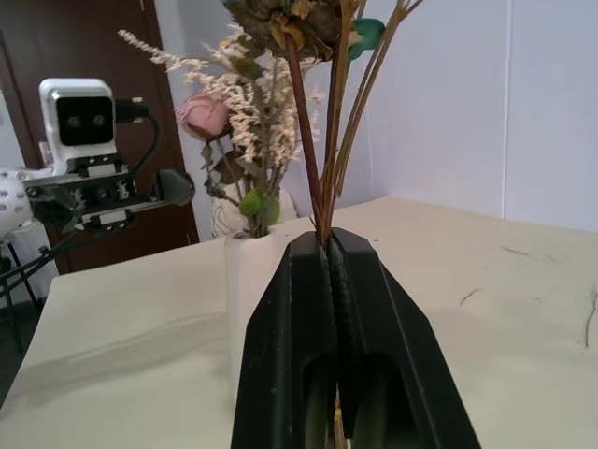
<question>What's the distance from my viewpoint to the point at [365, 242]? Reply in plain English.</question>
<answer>The camera sees the point at [365, 242] at a depth of 0.084 m.</answer>
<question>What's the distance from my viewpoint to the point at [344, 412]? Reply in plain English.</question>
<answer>The camera sees the point at [344, 412] at a depth of 0.066 m.</answer>
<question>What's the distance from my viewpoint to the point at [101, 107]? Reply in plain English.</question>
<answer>The camera sees the point at [101, 107] at a depth of 0.277 m.</answer>
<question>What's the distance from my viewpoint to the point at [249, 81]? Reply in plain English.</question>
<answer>The camera sees the point at [249, 81] at a depth of 0.259 m.</answer>
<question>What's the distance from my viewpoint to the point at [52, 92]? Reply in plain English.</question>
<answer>The camera sees the point at [52, 92] at a depth of 0.255 m.</answer>
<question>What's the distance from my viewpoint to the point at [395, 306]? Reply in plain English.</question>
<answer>The camera sees the point at [395, 306] at a depth of 0.068 m.</answer>
